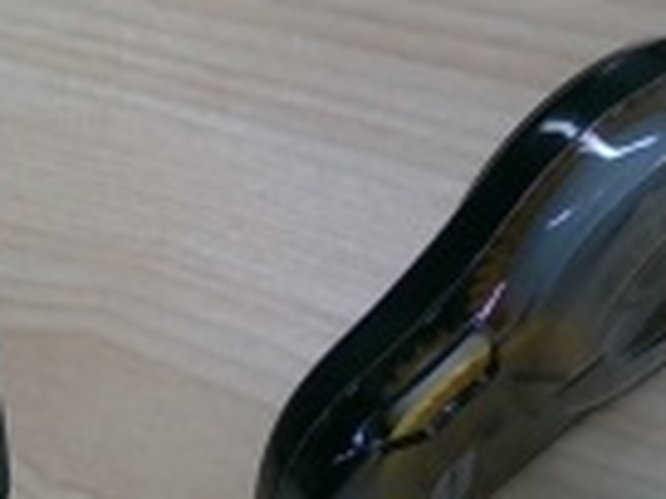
Operator: From where this photo was taken, how far away is pixel (247, 408) (millimeters)? Just the number.
Robot: 156
Operator: Estimate how far from the lens the correction-tape dispenser at pixel (541, 315) is. (Unit: millimeters) Just the number.
Robot: 114
Operator: What is the depth value of pixel (570, 51) (millimeters)? Just the number.
Robot: 172
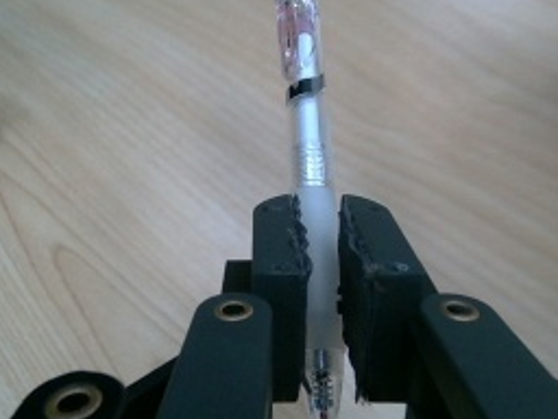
Operator: From where this photo was taken, how far away is pixel (38, 31) (millimeters)? Just the number.
Robot: 243
Operator: Estimate how far from the lens pixel (77, 73) is. (Unit: millimeters) Just the number.
Robot: 224
Operator: What is the depth value of pixel (190, 186) (millimeters)? Just the number.
Robot: 185
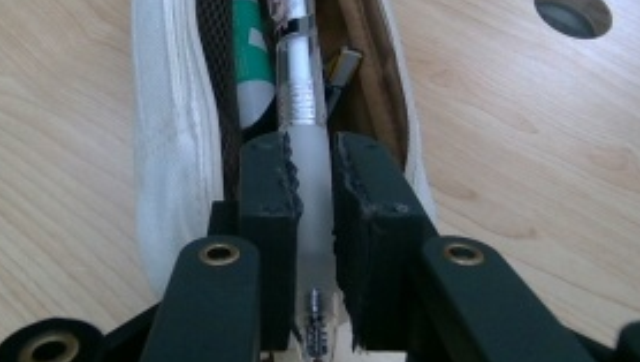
Operator: From where this photo was taken, how far away is pixel (28, 116) (millimeters)? Just the number.
Robot: 247
Operator: Estimate how far from the lens the open case at pixel (173, 77) is. (Unit: millimeters) Just the number.
Robot: 139
Operator: What is the depth value of pixel (452, 26) (millimeters)? Just the number.
Robot: 313
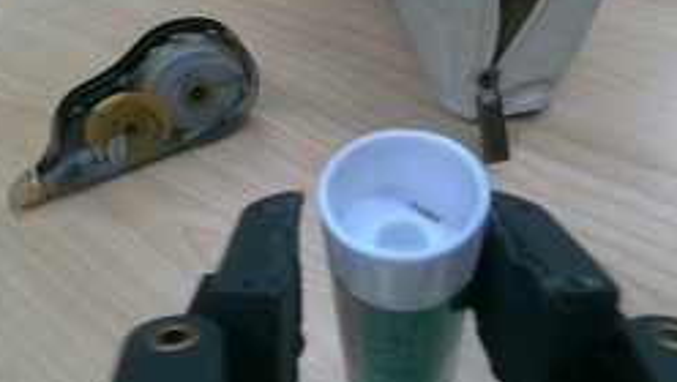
Operator: From where this photo was taken, how far away is the correction tape dispenser at pixel (143, 105) (millimeters)? Just the number.
Robot: 210
Operator: Estimate how far from the lens the green glue stick at pixel (397, 339) is. (Unit: millimeters) Just the number.
Robot: 92
Operator: What is the depth value of pixel (599, 334) (millimeters)? Just the number.
Robot: 70
